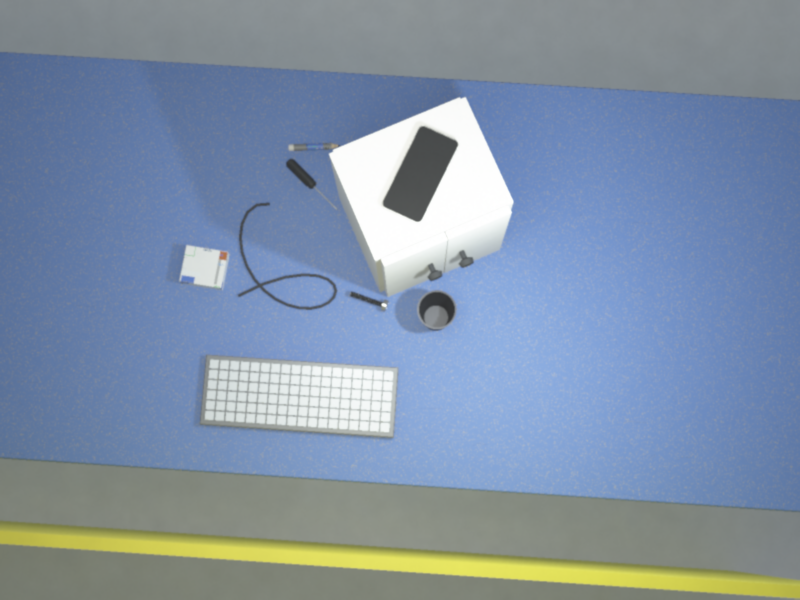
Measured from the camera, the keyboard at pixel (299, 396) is 7.9 feet away.
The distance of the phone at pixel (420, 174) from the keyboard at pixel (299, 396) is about 1.7 feet.
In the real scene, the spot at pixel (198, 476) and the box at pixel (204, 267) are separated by 2.5 feet, point to point.
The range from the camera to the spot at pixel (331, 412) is 7.9 feet.
